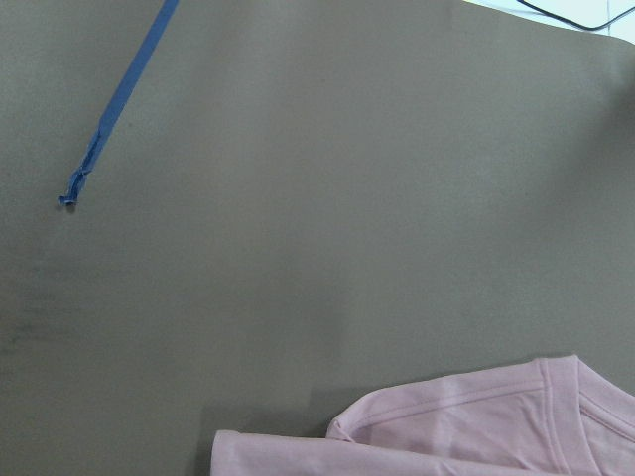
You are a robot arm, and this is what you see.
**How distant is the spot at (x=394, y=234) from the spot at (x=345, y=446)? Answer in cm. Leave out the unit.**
12.3

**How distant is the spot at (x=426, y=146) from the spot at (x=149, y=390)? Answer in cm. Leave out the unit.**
22.3

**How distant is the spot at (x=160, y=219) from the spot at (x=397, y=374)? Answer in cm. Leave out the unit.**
16.0

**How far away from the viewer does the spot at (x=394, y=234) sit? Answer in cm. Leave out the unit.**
28.2

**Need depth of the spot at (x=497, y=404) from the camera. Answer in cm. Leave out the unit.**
24.9

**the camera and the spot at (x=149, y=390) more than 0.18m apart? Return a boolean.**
true

